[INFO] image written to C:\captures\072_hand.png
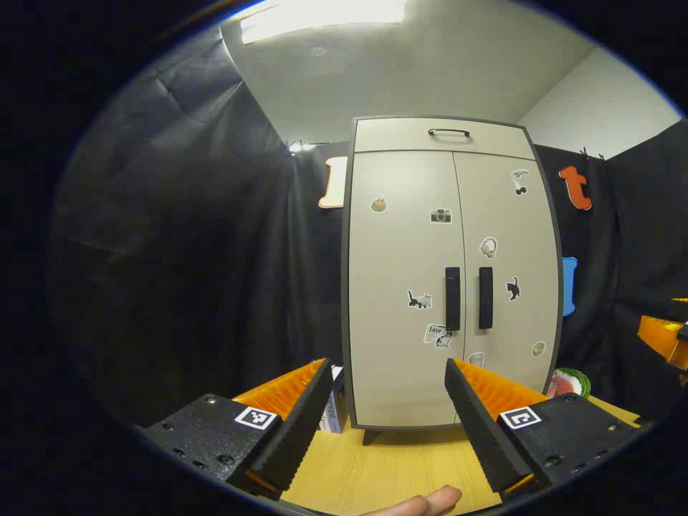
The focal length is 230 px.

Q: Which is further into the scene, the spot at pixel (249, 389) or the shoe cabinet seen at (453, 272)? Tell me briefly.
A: It would be the spot at pixel (249, 389).
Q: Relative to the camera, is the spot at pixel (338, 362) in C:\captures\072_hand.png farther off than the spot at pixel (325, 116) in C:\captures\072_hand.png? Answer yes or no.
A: No
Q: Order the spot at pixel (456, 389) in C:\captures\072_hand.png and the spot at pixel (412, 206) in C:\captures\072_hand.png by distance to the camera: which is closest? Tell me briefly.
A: The spot at pixel (456, 389) in C:\captures\072_hand.png is closer to the camera.
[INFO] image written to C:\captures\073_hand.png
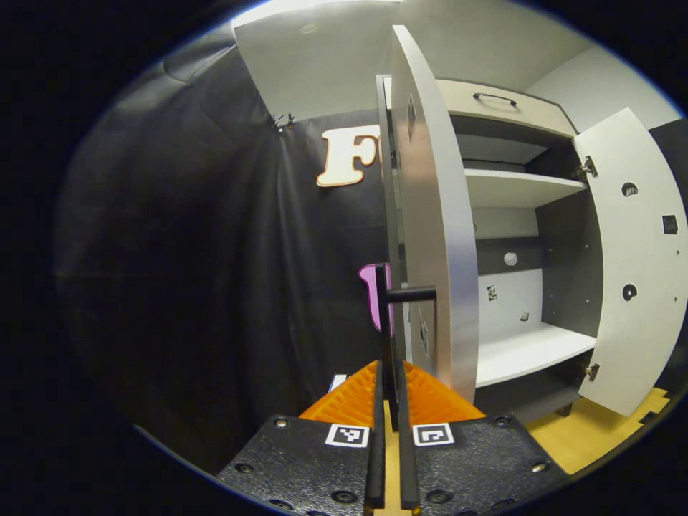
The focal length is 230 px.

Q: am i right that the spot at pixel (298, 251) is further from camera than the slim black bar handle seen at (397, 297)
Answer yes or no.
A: Yes
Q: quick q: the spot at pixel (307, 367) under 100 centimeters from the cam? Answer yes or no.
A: Yes
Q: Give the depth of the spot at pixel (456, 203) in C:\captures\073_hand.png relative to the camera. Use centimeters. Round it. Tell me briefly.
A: Around 10 centimeters.
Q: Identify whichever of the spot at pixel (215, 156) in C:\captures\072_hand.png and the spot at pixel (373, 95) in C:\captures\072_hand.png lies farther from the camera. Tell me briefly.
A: The spot at pixel (373, 95) in C:\captures\072_hand.png, I'd say.
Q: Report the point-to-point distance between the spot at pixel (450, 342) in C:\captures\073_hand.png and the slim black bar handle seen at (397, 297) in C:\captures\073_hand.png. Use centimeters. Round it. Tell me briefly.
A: Roughly 4 centimeters.
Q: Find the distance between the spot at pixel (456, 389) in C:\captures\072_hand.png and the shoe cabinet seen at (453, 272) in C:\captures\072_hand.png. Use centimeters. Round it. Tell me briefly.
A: They're about 32 centimeters apart.
